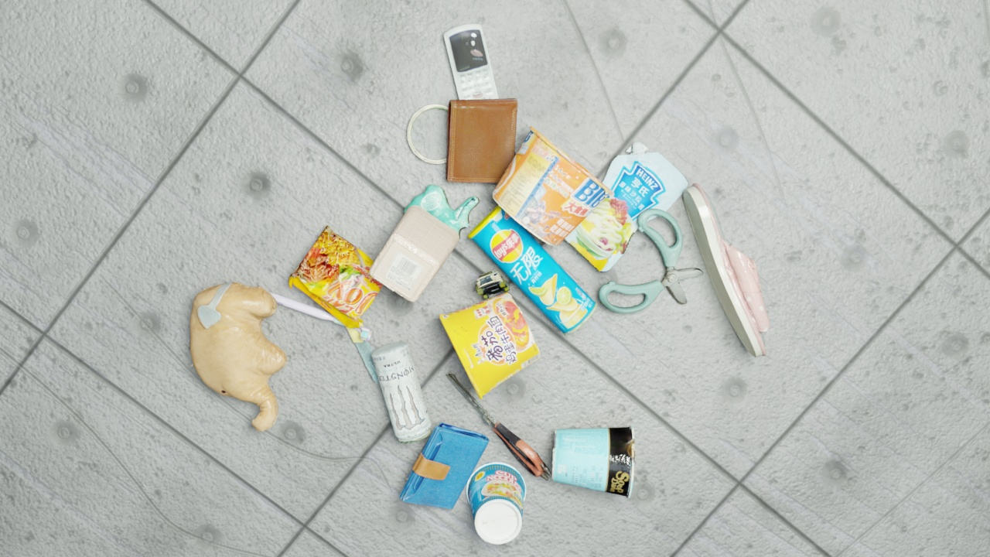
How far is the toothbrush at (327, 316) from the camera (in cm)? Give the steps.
Edge pixels: (271, 295), (370, 338)
Physical size across the line of sight ≈ 16.3 cm
Apparent size = √((370 − 271)² + (338 − 295)²) = 108 px
Focal length ≈ 710 px
Depth = focal length × physical size ÷ apparent size = 710 × 16.3 ÷ 108 = 107.2 cm
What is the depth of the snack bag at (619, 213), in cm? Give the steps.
Edge pixels: (665, 158), (577, 252)
Physical size across the line of sight ≈ 19.2 cm
Apparent size = √((665 − 577)² + (252 − 158)²) = 129 px
Depth = focal length × physical size ÷ apparent size = 710 × 19.2 ÷ 129 = 105.7 cm
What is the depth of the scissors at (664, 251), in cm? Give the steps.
Edge pixels: (669, 213), (616, 313)
Physical size across the line of sight ≈ 17.0 cm
Apparent size = √((669 − 616)² + (313 − 213)²) = 113 px
Depth = focal length × physical size ÷ apparent size = 710 × 17.0 ÷ 113 = 106.8 cm
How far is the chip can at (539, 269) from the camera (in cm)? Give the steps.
Edge pixels: (483, 218), (583, 321)
Physical size across the line of sight ≈ 21.3 cm
Apparent size = √((583 − 483)² + (321 − 218)²) = 144 px
Depth = focal length × physical size ÷ apparent size = 710 × 21.3 ÷ 144 = 105.0 cm
